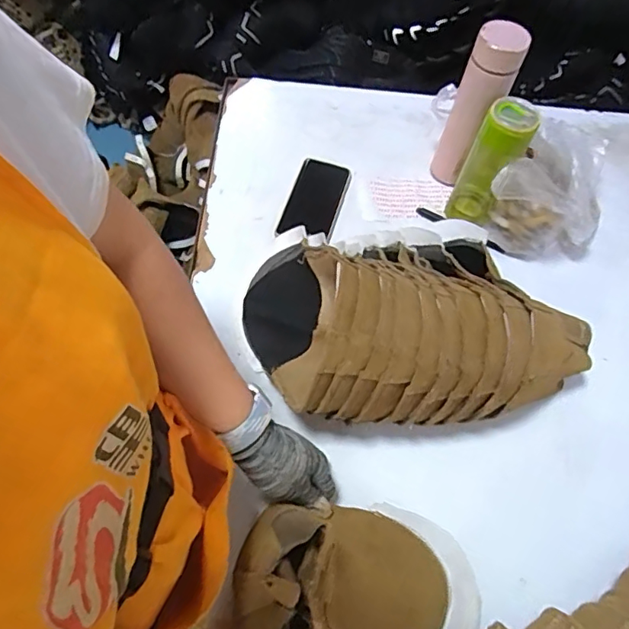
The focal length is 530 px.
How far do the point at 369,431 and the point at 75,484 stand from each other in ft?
1.426

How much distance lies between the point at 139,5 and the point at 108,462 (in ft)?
5.819

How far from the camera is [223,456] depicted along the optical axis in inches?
18.60

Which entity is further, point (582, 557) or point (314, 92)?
point (314, 92)

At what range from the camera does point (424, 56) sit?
1608 millimetres

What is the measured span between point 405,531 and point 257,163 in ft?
1.964

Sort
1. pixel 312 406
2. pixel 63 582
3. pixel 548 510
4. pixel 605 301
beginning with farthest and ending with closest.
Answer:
1. pixel 605 301
2. pixel 548 510
3. pixel 312 406
4. pixel 63 582

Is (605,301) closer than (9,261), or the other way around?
(9,261)

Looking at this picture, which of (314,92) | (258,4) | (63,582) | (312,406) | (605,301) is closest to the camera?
(63,582)

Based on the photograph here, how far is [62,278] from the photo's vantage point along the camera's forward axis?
0.251 m

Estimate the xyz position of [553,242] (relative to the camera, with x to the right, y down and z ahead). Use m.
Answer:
(0.361, -0.108, 0.815)

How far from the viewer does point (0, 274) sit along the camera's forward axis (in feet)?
0.706

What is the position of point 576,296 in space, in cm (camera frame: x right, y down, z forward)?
(38.5, -2.6, 79.2)

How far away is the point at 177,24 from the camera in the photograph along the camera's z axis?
1661 millimetres

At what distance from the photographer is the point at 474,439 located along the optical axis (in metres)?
0.662

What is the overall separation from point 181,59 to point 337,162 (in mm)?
1125

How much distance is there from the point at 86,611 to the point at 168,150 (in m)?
1.729

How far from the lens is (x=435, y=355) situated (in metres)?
0.536

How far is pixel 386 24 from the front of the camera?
61.78 inches

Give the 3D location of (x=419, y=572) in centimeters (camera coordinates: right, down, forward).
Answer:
(10.4, 25.7, 52.2)

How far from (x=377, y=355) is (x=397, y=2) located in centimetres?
142.2

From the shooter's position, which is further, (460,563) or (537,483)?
(537,483)

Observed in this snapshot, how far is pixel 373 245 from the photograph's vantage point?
2.152ft
